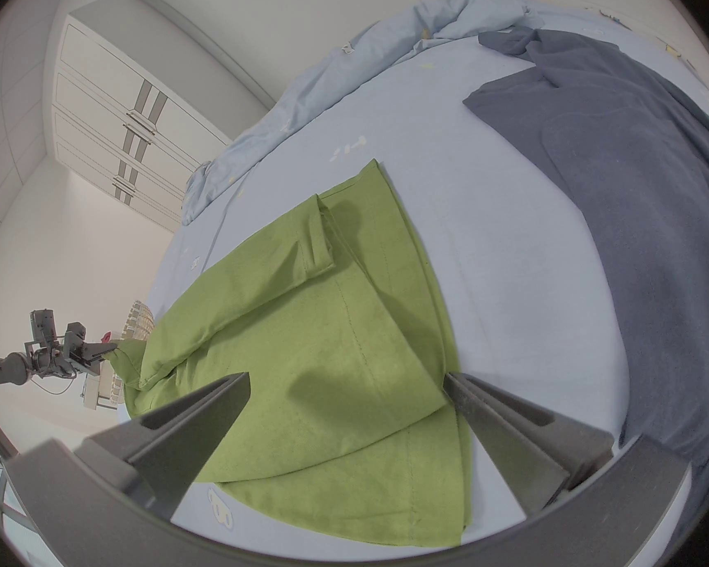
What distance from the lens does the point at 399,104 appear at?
0.219 m

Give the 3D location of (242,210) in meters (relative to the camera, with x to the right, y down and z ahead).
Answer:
(-0.205, -0.133, 0.347)

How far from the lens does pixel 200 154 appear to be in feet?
3.174

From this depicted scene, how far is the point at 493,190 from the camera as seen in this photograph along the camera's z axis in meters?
0.115

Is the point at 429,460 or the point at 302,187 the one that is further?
the point at 302,187

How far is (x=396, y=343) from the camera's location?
99 millimetres

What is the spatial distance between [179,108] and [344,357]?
4.609ft

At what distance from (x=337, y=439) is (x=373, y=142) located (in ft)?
0.846

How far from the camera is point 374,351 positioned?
102 millimetres

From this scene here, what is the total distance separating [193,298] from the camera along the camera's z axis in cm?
18.2

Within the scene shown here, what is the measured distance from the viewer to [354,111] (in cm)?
28.0

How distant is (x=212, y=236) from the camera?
1.305 feet

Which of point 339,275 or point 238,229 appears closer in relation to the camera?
point 339,275

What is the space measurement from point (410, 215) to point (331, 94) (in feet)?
1.353

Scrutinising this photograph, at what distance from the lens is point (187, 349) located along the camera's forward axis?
0.178m

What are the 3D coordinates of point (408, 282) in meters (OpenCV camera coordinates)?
(0.030, -0.001, 0.117)

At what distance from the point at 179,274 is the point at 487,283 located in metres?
0.626

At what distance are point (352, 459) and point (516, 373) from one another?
8.1 centimetres

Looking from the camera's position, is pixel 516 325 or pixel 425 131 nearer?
pixel 516 325

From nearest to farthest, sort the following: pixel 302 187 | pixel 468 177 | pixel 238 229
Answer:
1. pixel 468 177
2. pixel 302 187
3. pixel 238 229

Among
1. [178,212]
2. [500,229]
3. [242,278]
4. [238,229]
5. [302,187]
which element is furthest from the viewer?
[178,212]

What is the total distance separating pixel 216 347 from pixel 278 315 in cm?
9.1

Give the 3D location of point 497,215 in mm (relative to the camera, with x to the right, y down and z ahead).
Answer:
(85, -39, 108)
